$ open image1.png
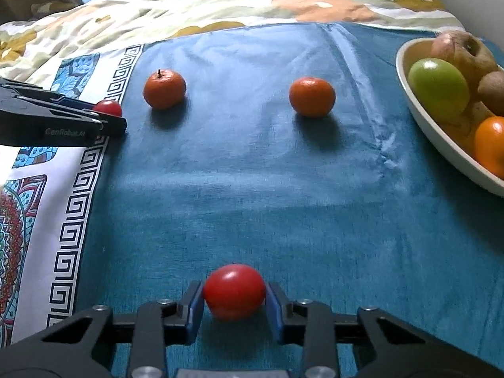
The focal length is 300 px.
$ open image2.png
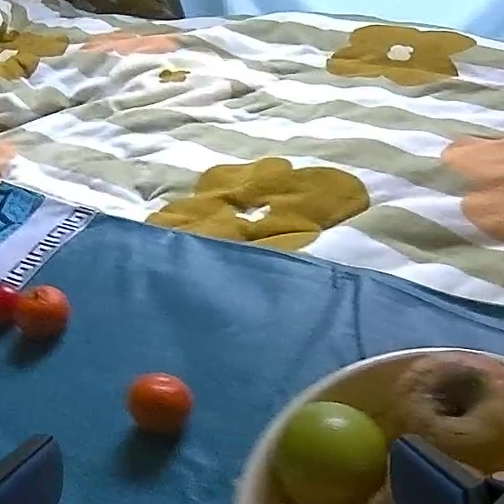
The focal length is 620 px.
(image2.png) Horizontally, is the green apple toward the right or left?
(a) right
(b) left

a

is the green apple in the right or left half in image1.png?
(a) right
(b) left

a

